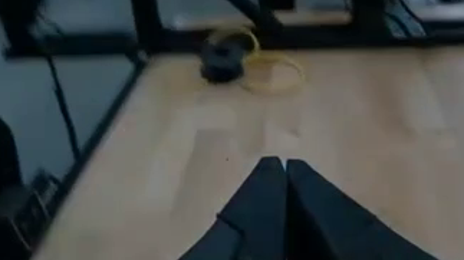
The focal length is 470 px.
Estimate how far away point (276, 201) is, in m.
0.079
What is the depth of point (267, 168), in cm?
9.8
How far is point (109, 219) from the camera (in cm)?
46.4
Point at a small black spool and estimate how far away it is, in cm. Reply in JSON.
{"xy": [223, 55], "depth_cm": 70.3}
